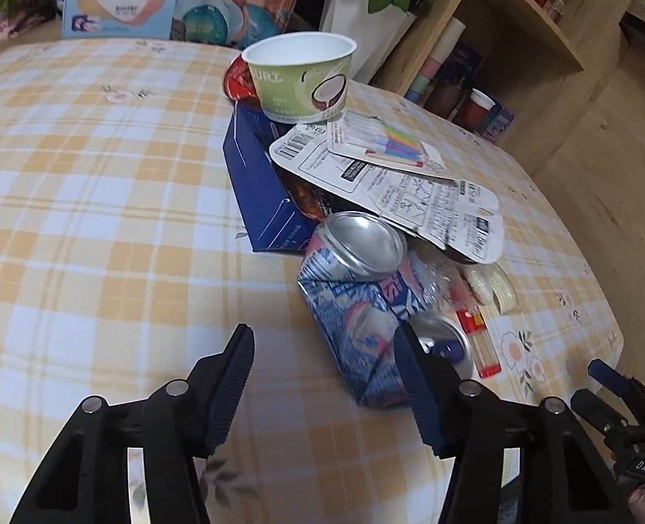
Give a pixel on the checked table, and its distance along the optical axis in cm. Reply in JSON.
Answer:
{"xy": [75, 197], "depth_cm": 15.1}

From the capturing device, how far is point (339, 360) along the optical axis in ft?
0.506

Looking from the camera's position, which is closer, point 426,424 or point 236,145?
point 426,424

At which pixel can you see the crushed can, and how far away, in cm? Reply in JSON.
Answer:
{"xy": [364, 302], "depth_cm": 16.5}

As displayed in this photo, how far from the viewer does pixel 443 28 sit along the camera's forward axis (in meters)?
0.398

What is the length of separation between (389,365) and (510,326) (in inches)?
6.51

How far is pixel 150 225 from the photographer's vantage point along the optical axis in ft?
0.542

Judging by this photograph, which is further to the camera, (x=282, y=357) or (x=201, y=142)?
(x=201, y=142)

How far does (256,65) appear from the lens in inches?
6.99

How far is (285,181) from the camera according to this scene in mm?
182

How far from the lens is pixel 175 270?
15.7 cm

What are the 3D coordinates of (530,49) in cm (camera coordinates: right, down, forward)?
(60.2, -60.2, 56.9)

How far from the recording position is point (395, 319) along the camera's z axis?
0.171 m

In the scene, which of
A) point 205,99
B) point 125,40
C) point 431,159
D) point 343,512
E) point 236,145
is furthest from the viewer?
point 125,40

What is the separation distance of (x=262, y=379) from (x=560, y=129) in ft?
2.980

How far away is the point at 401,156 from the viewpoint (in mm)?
219

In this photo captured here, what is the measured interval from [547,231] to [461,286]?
38.3 centimetres

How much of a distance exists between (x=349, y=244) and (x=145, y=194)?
5.36 inches

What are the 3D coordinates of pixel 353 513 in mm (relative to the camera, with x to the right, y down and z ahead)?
(15, 125, 114)
